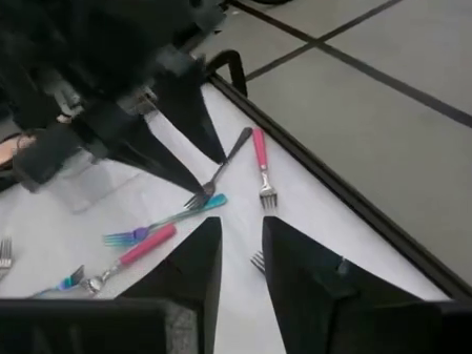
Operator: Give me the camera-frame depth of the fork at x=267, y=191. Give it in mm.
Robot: 535
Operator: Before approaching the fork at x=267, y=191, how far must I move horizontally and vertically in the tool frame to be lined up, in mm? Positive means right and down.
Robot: [+83, +163]
